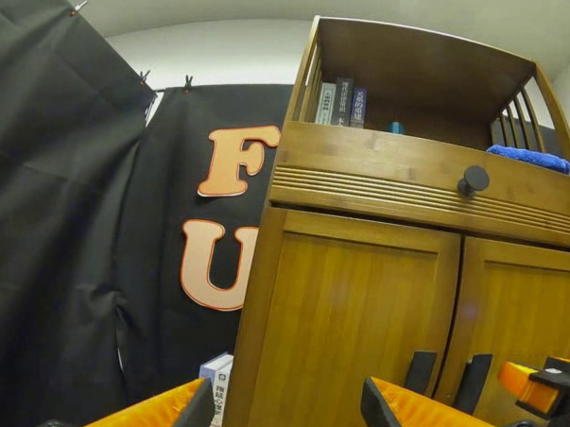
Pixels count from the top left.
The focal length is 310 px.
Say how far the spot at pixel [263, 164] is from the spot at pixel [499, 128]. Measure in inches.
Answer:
30 in.
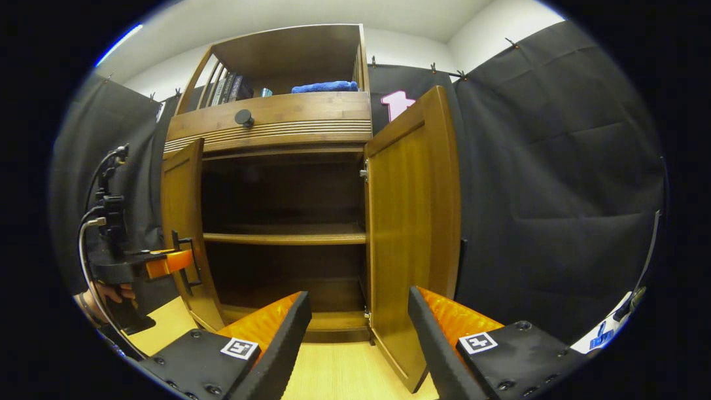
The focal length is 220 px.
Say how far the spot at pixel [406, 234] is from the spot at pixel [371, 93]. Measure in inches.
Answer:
40 in.
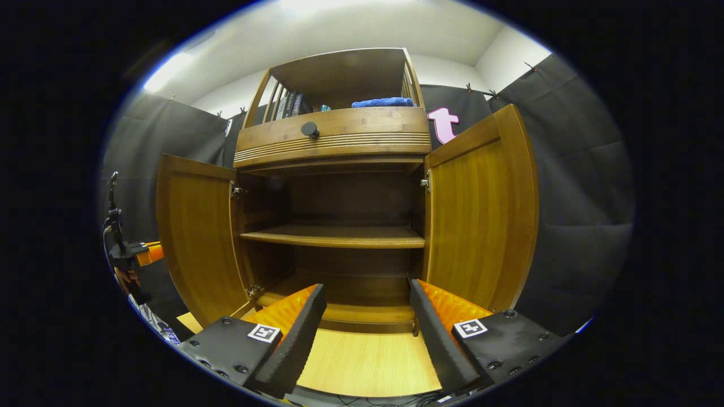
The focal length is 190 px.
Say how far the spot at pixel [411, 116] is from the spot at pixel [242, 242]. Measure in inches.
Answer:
27 in.
